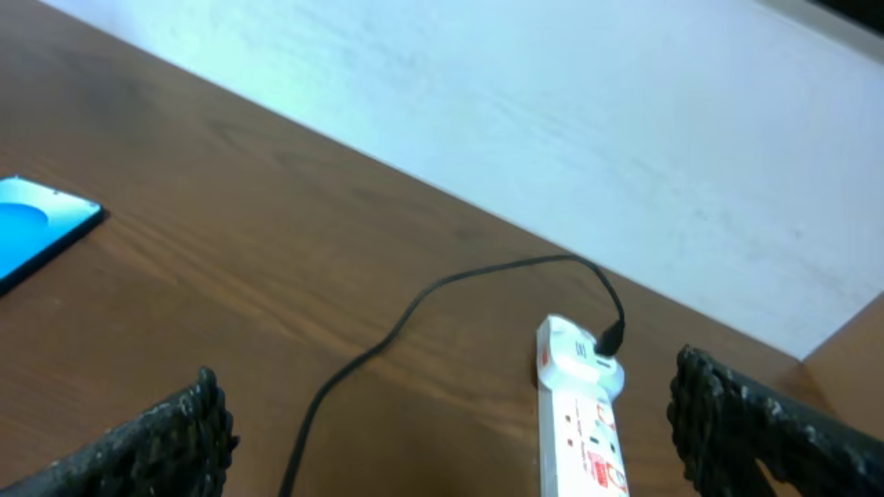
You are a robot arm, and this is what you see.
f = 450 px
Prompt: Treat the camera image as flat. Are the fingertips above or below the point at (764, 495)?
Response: In the camera image, the fingertips are above the point at (764, 495).

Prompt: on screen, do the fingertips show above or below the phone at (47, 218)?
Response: In the camera image, the fingertips are below the phone at (47, 218).

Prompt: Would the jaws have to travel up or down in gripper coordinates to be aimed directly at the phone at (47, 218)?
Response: Move down.

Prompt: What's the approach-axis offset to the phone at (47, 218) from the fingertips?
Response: Close to 9.3 inches.

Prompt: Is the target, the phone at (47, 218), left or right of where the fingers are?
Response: Left, I think.

